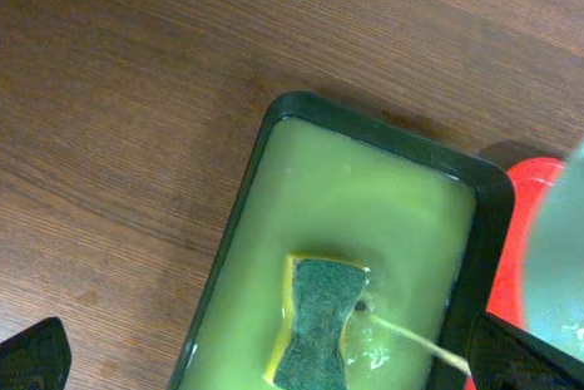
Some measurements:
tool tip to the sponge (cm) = 19.0
